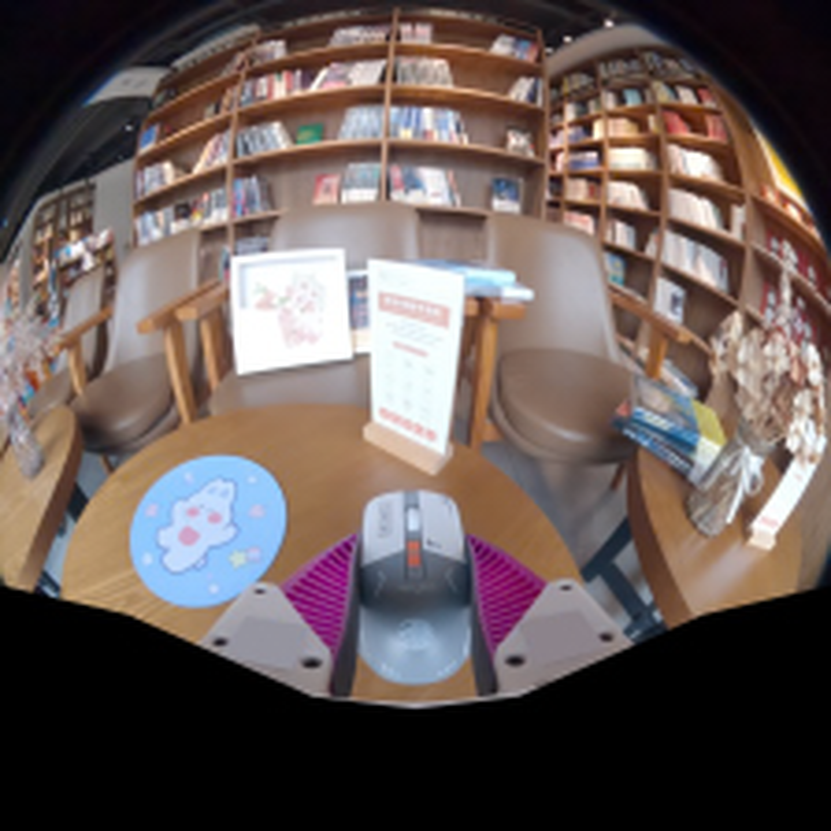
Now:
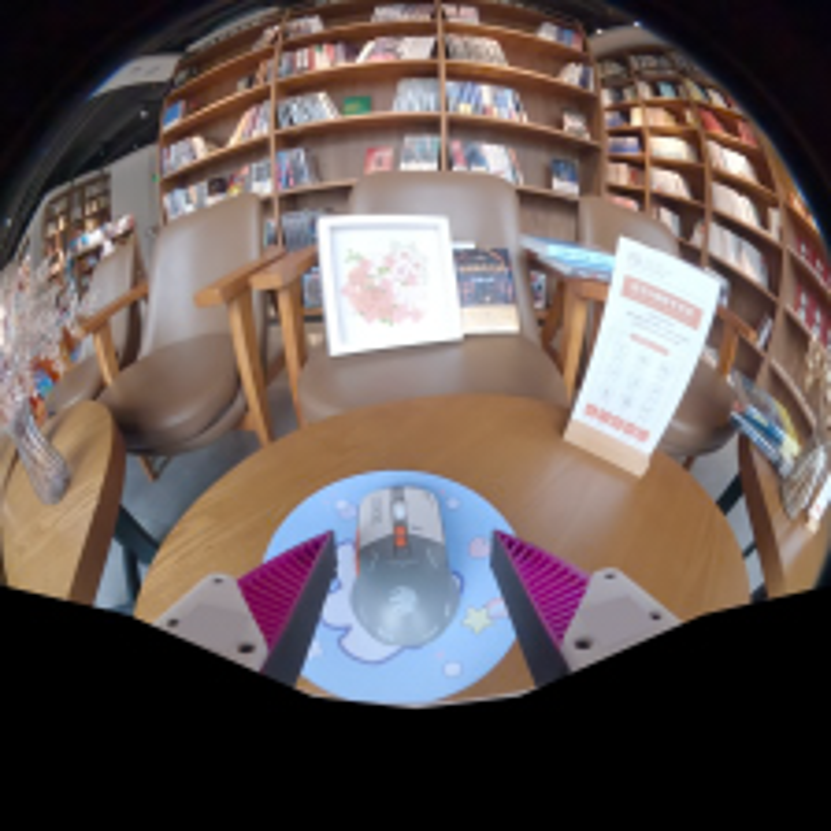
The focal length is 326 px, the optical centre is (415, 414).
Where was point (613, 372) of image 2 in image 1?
[389, 378]
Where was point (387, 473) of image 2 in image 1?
[220, 456]
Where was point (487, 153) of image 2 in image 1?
[425, 177]
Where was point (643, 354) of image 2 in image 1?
[407, 358]
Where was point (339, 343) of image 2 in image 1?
[245, 363]
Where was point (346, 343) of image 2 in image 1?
[252, 363]
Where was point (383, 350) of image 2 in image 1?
[282, 369]
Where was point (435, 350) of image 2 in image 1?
[325, 369]
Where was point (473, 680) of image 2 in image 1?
[223, 600]
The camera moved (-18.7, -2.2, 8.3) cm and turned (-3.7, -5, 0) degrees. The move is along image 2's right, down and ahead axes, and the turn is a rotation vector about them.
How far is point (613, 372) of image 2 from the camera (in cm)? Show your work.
In image 1: (389, 378)
Lens distortion: too large to triangulate
Depth by eye ≈ 26.7 cm
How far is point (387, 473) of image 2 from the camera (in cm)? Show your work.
In image 1: (220, 456)
Lens distortion: too large to triangulate
Depth by eye ≈ 29.2 cm
